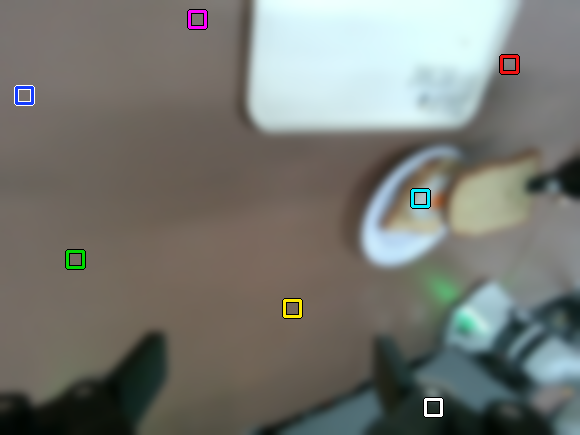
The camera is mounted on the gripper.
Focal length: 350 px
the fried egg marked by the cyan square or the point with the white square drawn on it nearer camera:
the point with the white square drawn on it
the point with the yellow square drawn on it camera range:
0.613 meters
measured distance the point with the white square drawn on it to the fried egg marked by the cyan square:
0.473 meters
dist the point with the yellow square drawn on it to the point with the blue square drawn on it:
0.467 meters
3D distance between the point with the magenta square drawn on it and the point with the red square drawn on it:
0.483 meters
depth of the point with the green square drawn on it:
0.393 meters
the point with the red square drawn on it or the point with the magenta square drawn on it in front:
the point with the magenta square drawn on it
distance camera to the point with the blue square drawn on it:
0.298 meters
